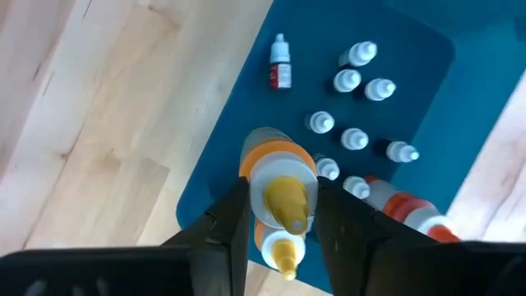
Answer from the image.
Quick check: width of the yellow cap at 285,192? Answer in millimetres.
A grasp on the yellow cap at 285,192 requires a jaw opening of about 15 millimetres.
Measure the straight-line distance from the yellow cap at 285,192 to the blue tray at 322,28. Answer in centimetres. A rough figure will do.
Going straight from the yellow cap at 285,192 to the blue tray at 322,28 covers 20 centimetres.
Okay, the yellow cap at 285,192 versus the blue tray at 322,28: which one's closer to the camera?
Between the yellow cap at 285,192 and the blue tray at 322,28, the lens is nearest to the yellow cap.
